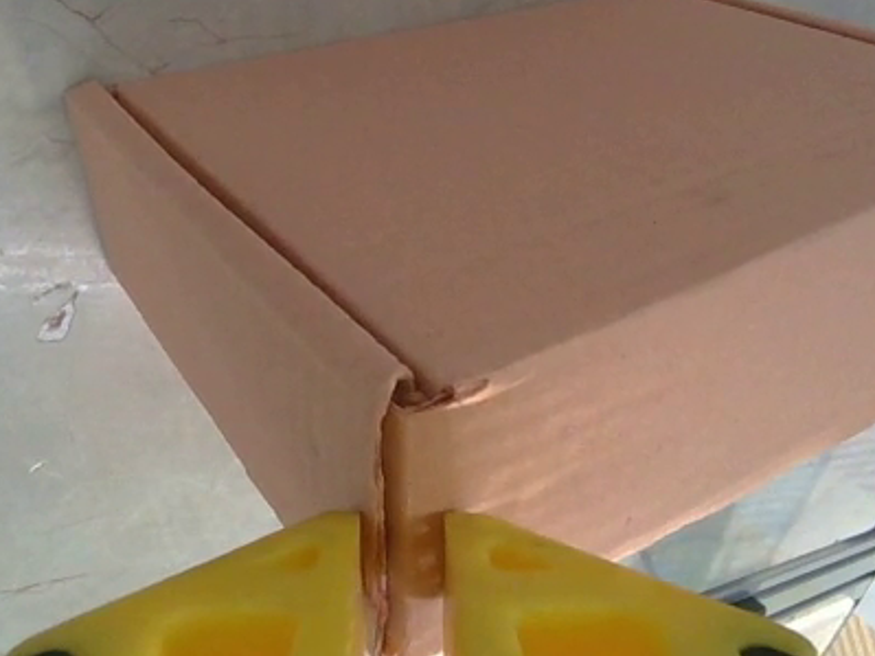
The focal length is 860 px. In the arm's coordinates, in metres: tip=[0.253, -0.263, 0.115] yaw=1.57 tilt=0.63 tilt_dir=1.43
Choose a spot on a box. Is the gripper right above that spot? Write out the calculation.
Box: pixel (584, 209)
Where the gripper would land: (275, 415)
Gap right in the image ≈ 0.040 m
Gap up in the image ≈ 0.024 m
Image right, in the arm's axes = (cos(yaw), sin(yaw)) = (cos(1.57), sin(1.57)) = (0.001, 1.000)
Image up, in the arm's axes = (-sin(yaw), cos(yaw)) = (-1.000, 0.001)
Move = gap right × image right + gap up × image up = 0.040 × (0.001, 1.000) + 0.024 × (-1.000, 0.001) = (-0.024, 0.040) m
New position = tip + move = (0.253, -0.263) + (-0.024, 0.040) = (0.229, -0.223) m
Distance to move = √((-0.024)² + 0.040²) = 0.047 m
Lined up (within 0.02 m)? 0.047 ≥ 0.02, so no
